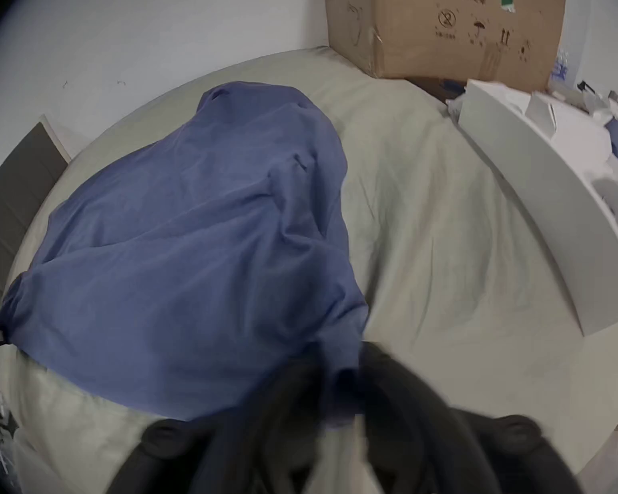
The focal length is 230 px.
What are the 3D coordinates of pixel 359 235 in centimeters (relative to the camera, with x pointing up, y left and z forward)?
(0.8, -3.3, 14.7)

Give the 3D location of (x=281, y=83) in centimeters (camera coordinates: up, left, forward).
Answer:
(32.0, 6.4, 37.6)

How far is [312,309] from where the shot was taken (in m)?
0.124

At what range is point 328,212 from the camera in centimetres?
15.8

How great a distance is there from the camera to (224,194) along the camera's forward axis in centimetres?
17.7

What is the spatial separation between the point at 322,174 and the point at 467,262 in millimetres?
122

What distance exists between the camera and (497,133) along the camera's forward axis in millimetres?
155

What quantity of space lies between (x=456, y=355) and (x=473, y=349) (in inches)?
0.45

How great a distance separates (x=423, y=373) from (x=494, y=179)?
18.7cm

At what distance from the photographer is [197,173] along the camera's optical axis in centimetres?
20.0

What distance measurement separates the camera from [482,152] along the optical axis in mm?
184

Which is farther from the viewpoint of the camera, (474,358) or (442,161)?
(442,161)

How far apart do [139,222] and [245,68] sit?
0.672 metres

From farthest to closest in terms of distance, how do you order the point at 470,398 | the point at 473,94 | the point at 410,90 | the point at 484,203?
the point at 410,90 → the point at 473,94 → the point at 484,203 → the point at 470,398

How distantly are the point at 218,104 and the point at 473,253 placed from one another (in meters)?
0.324

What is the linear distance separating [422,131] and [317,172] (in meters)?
0.142

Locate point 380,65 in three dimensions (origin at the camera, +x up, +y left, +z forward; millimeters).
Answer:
(352, -124, 332)

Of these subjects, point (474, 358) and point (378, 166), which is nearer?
point (474, 358)

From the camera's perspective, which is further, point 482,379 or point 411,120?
point 411,120

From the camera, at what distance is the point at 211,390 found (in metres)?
0.105

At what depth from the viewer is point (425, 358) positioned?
9.9 cm

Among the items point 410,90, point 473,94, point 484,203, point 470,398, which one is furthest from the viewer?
point 410,90

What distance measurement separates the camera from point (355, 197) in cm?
16.6
